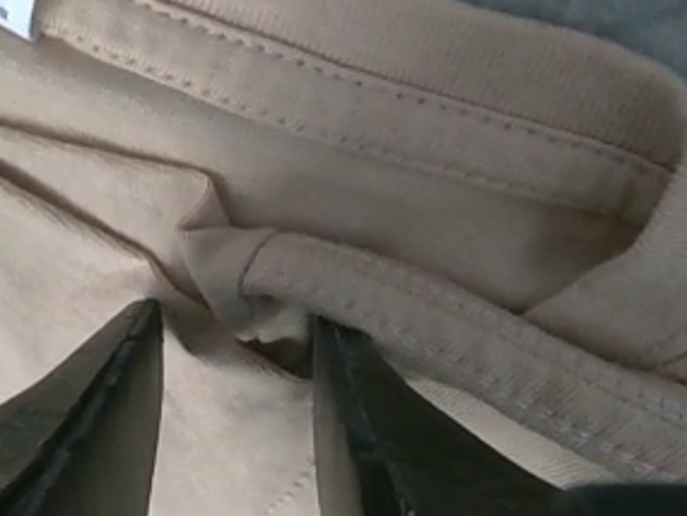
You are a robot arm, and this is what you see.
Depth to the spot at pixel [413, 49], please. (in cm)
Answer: 11.9
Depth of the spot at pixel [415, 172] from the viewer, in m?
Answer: 0.131
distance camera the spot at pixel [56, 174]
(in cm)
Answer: 14.2
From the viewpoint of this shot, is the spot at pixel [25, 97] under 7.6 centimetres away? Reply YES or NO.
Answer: NO.
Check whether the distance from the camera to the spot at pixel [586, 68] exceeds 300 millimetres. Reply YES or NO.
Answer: NO.
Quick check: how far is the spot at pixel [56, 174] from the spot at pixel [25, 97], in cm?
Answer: 1.3
